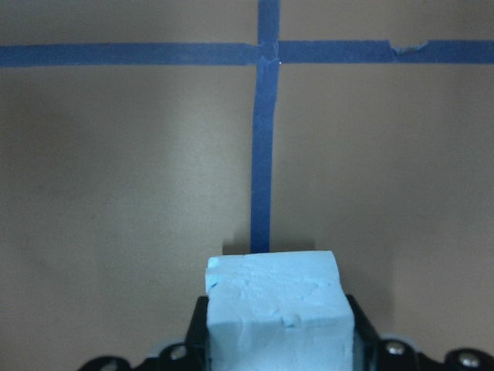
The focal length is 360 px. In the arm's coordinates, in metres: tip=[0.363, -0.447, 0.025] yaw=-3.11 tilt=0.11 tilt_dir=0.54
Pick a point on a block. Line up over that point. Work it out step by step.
Block: at (280, 314)
Spot straight below the gripper: (274, 314)
Error right in the picture ~ 0.003 m
Error up in the picture ~ 0.012 m
Picture right, in the arm's axes = (cos(yaw), sin(yaw)) = (cos(-3.11), sin(-3.11)) = (-1.000, -0.032)
Picture up, in the arm's axes = (-sin(yaw), cos(yaw)) = (0.032, -1.000)
Move = error right * picture right + error up * picture up = 0.003 * (-1.000, -0.032) + 0.012 * (0.032, -1.000) = (-0.003, -0.012) m
New position = tip + move = (0.363, -0.447) + (-0.003, -0.012) = (0.360, -0.459) m
Distance to move = sqrt((-0.003)**2 + (-0.012)**2) = 0.012 m
Already lined up (within 0.02 m)? 0.012 < 0.02, so yes
